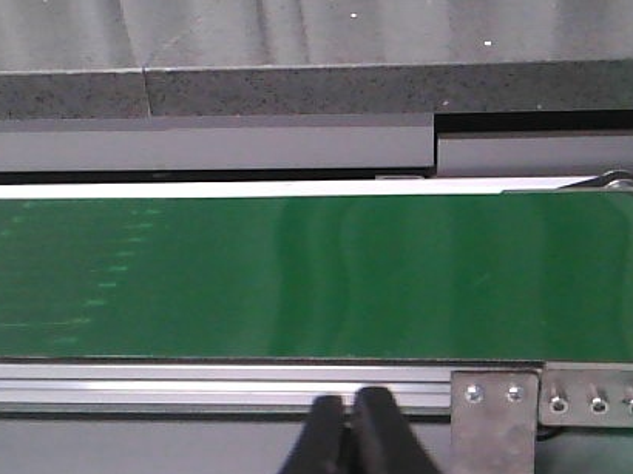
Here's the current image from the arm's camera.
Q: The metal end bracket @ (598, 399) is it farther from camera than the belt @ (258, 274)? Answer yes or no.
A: No.
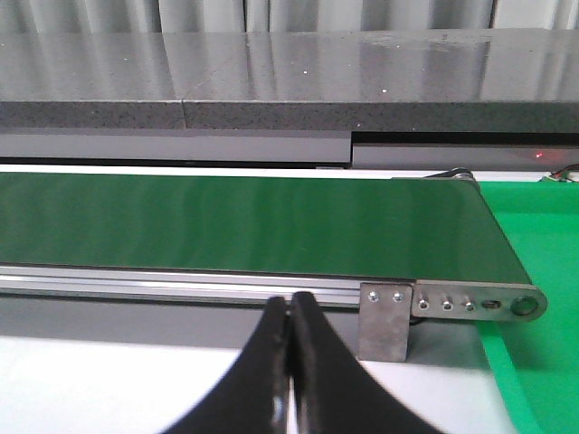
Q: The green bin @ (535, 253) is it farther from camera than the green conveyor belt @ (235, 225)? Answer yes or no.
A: Yes.
